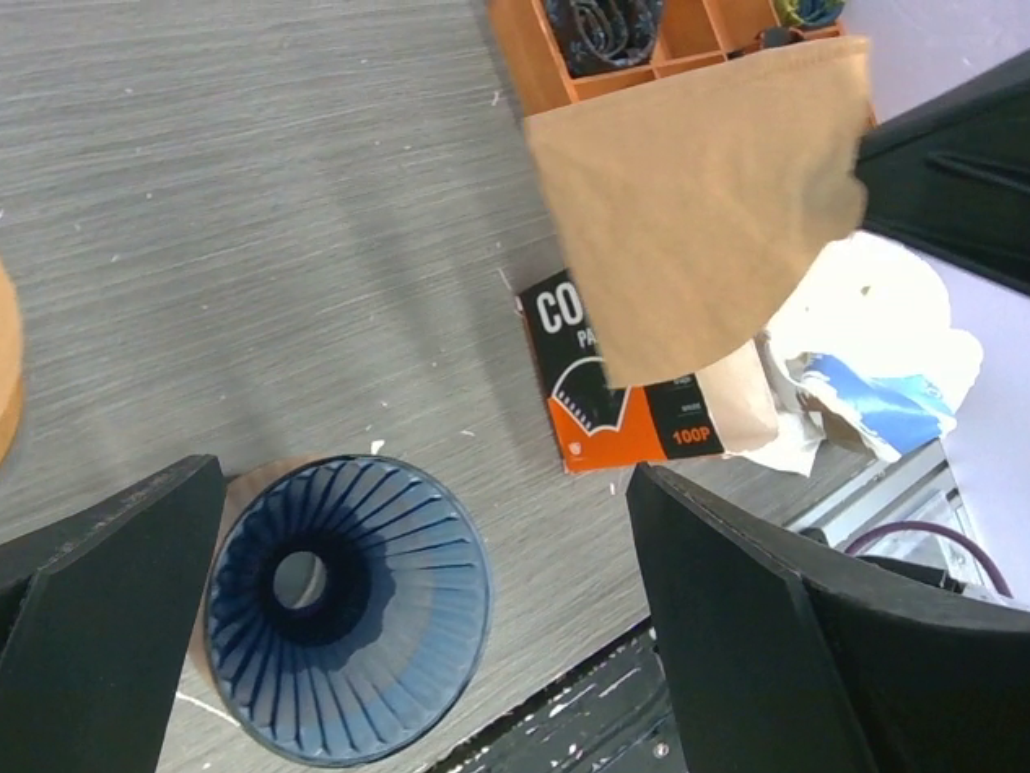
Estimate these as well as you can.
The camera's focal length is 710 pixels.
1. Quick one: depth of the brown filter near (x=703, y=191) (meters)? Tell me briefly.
From the viewpoint of this photo, the brown filter near (x=703, y=191) is 0.224 meters away.
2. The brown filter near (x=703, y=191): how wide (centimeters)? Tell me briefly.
Width-wise, the brown filter near (x=703, y=191) comes in at 9.8 centimeters.
